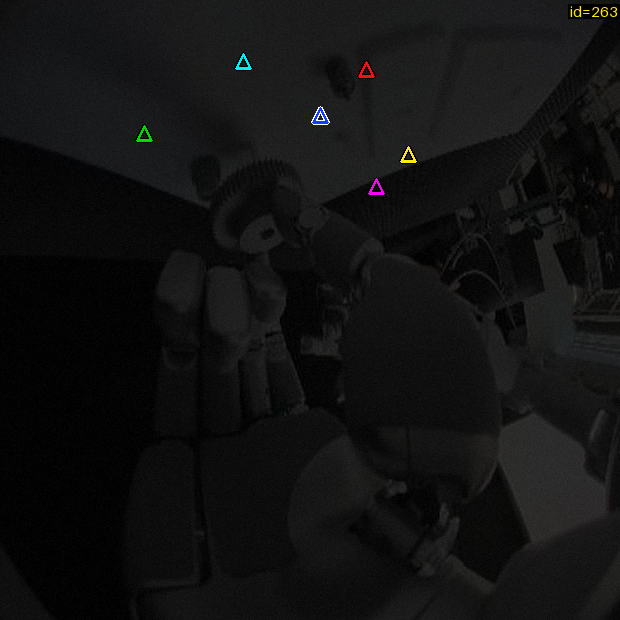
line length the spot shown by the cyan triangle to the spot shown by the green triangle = 7 cm.
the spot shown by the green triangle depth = 8 cm.
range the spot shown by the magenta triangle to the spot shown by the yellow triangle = 7 cm.
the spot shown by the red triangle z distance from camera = 9 cm.
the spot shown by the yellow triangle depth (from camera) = 19 cm.
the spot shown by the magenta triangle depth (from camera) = 27 cm.
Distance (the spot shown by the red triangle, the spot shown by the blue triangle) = 4 cm.
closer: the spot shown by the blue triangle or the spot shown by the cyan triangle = The spot shown by the cyan triangle.
